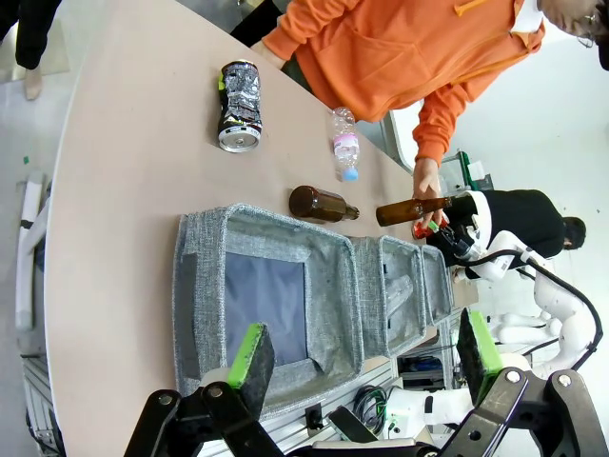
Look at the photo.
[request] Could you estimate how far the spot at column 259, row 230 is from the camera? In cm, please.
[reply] 46.4
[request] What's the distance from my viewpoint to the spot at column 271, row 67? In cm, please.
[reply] 60.5
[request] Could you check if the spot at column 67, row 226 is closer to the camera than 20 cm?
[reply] no
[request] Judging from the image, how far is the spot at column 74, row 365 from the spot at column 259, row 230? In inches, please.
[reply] 11.4
